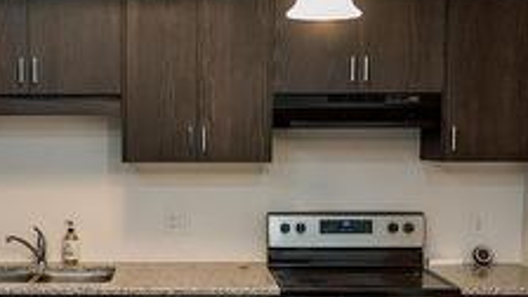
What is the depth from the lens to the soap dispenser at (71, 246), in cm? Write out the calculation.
Opposite edges: (71, 220), (70, 266)
Physical size across the line of sight ≈ 23.8 cm
Size in the image = sqrt((71 - 70)^2 + (266 - 220)^2) = 46 px
Focal length ≈ 760 px
Distance = focal length * physical size / size in the image = 760 * 23.8 / 46 = 393.2 cm
